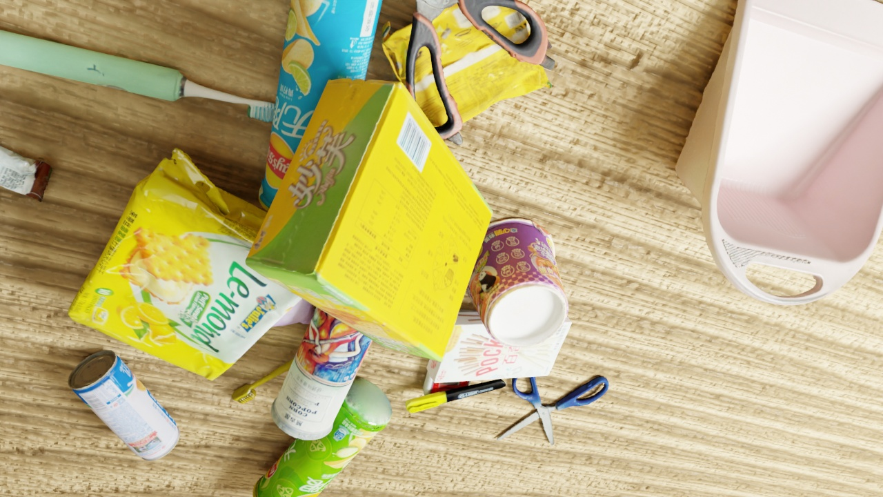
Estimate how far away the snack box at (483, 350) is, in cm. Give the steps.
Opposite edges: (427, 362), (559, 351)
Physical size ≈ 15.1 cm
Size in pixels = √((559 - 427)² + (362 - 351)²) = 132 px
Focal length ≈ 630 px
Distance = focal length × physical size / size in pixels = 630 × 15.1 / 132 = 72.1 cm
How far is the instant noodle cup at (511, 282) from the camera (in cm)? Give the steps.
Opposite edges: (517, 217), (517, 346)
Physical size ≈ 13.2 cm
Size in pixels = 346 - 217 = 129 px
Distance = focal length × physical size / size in pixels = 630 × 13.2 / 129 = 64.5 cm
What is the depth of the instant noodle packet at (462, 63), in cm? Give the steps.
Opposite edges: (392, 71), (529, 23)
Physical size ≈ 12.3 cm
Size in pixels = √((529 - 392)² + (71 - 23)²) = 145 px
Distance = focal length × physical size / size in pixels = 630 × 12.3 / 145 = 53.4 cm
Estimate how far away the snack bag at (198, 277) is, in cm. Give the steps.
Opposite edges: (186, 154), (91, 328)
Physical size ≈ 18.0 cm
Size in pixels = √((186 - 91)² + (328 - 154)²) = 198 px
Distance = focal length × physical size / size in pixels = 630 × 18.0 / 198 = 57.3 cm
